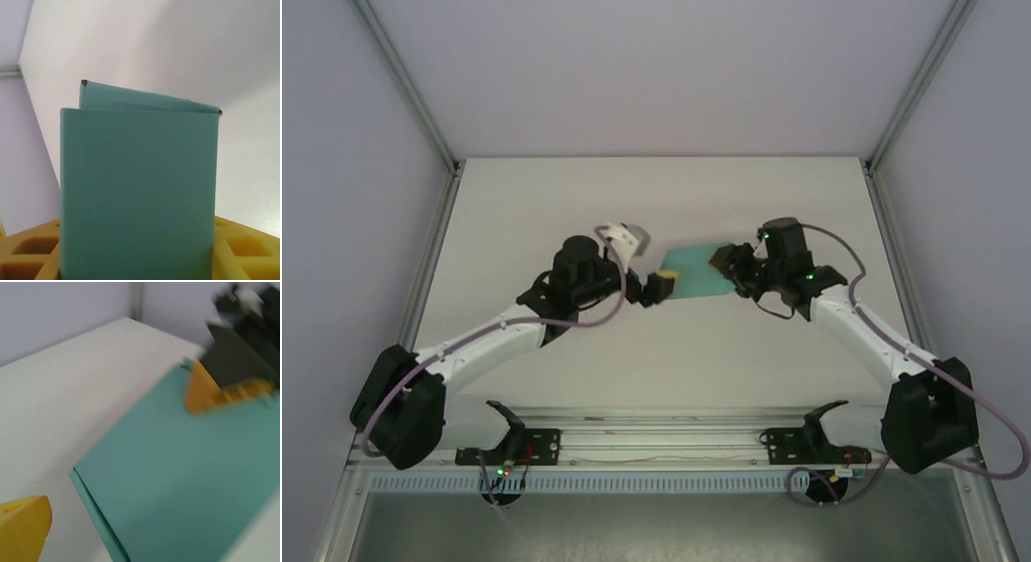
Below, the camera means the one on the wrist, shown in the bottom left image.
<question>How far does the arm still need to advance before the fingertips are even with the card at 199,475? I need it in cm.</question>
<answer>6.7 centimetres or so.</answer>
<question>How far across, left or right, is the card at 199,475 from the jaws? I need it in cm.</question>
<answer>Roughly 2.4 centimetres to the right.</answer>
